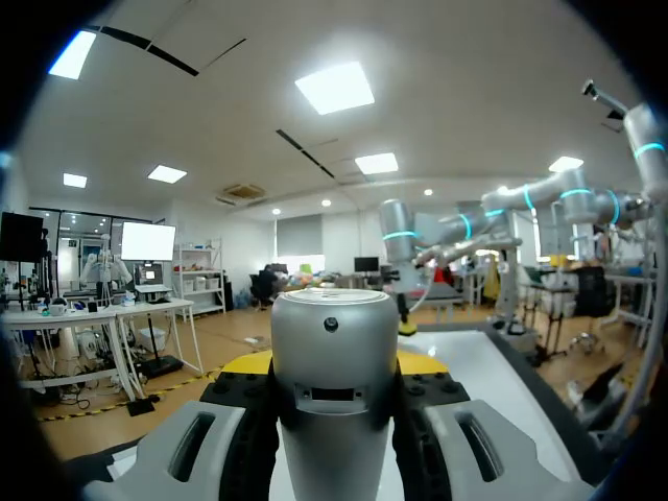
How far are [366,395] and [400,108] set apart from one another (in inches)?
100.95

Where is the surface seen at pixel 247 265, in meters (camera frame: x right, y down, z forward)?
(-2.488, 0.200, 5.690)

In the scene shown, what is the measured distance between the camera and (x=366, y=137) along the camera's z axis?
2552 mm

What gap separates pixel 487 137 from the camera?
2.17 metres

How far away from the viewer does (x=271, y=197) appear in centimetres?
472.3

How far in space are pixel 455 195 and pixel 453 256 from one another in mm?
3639

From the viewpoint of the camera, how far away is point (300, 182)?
398.9 cm

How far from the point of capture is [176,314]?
144.25 inches

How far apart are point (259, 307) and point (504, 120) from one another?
6.10 m

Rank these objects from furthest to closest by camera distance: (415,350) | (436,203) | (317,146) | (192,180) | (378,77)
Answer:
(436,203) > (192,180) > (317,146) > (378,77) > (415,350)

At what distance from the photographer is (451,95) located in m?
1.57

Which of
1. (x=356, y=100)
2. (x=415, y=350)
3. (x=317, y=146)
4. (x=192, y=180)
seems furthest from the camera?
(x=192, y=180)

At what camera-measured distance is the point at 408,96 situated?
1.70 m

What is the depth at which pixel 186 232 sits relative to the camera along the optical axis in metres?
4.07

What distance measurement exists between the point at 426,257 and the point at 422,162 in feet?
7.26

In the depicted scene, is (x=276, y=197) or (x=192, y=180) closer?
(x=192, y=180)

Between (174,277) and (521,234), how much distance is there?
8.19 meters

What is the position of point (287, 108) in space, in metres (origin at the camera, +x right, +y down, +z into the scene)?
(-0.532, -1.555, 1.860)

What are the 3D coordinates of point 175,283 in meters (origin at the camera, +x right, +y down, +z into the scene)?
(-3.419, 0.525, 3.703)

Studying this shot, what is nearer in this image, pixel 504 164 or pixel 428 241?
pixel 428 241

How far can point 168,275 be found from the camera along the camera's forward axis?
12.290 feet

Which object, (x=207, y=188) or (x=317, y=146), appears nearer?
(x=317, y=146)

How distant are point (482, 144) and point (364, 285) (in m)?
3.90
